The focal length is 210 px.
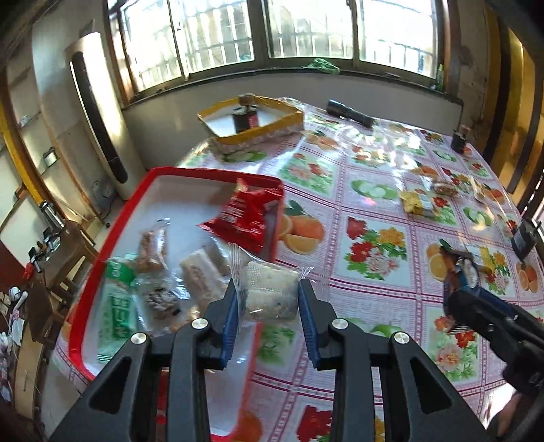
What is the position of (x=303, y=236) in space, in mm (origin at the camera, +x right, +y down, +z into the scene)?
(41, 9, 257)

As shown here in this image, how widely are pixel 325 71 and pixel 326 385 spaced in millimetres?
1346

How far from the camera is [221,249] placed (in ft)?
0.672

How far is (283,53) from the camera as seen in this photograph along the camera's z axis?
106.6cm

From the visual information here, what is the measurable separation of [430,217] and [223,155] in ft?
1.253

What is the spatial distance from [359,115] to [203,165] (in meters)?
0.470

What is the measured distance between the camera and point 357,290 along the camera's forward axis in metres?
0.212

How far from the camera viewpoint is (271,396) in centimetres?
14.6

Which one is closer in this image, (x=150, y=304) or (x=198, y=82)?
(x=150, y=304)

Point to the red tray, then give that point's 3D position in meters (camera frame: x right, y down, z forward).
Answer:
[112,238], at (-0.198, 0.011, 0.211)

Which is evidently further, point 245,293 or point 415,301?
point 415,301

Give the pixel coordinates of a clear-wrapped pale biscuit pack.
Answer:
[270, 292]

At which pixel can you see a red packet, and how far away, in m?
[248,217], 0.214 m

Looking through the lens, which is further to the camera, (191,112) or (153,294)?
(191,112)

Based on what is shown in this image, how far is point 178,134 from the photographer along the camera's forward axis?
1.496 metres

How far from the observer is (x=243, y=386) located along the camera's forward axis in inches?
5.39

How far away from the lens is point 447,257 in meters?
0.216

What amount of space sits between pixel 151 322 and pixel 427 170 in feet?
1.786

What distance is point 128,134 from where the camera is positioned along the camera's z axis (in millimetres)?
1393

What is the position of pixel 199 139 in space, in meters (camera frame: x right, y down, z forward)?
(-0.566, -0.721, 1.506)
